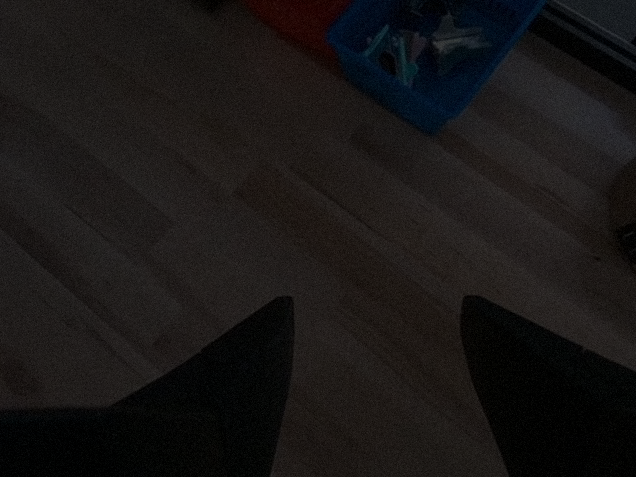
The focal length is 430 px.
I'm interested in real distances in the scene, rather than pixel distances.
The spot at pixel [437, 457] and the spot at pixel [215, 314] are 18 centimetres apart.
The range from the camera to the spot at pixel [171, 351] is 31 centimetres.
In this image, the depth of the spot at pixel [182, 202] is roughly 34 centimetres.
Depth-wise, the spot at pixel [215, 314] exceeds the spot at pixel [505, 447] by 24 centimetres.
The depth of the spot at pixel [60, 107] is 37 centimetres.
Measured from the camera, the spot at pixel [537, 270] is 31 centimetres away.
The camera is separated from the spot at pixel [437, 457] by 28 centimetres.
